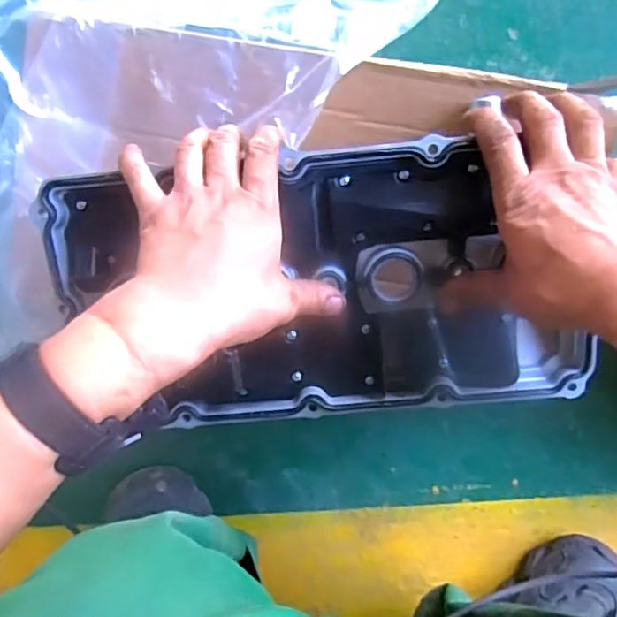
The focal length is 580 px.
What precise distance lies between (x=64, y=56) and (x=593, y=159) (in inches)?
14.45

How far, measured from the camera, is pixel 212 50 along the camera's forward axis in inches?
16.50

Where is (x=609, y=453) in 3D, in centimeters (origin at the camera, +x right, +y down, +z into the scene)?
(28.4, 13.7, 55.0)

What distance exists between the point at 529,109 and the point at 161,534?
1.035ft

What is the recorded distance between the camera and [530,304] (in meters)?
0.338

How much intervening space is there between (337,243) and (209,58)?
0.547 ft

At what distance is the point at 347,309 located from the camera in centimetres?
40.9

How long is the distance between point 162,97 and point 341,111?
0.132 m

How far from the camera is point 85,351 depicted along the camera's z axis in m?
0.277

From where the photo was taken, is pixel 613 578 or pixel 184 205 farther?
pixel 613 578

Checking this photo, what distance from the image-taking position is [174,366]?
29.2 centimetres

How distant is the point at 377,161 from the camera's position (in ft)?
1.242

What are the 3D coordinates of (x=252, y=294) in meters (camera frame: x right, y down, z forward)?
(-0.031, -0.008, 0.321)

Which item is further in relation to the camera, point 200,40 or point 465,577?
point 465,577

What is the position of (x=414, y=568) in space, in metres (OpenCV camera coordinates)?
(0.102, 0.252, 0.563)

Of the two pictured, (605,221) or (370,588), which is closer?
(605,221)

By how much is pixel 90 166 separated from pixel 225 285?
0.206 metres

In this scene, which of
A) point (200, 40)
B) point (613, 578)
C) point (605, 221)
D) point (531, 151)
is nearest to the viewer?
point (605, 221)

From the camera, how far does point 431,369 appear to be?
41.6 centimetres

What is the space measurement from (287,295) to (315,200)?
7.8cm

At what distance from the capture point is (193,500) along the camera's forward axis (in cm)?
55.4

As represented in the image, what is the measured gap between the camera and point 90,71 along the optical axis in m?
0.428

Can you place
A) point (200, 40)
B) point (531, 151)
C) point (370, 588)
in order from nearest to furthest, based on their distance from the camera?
point (531, 151), point (200, 40), point (370, 588)
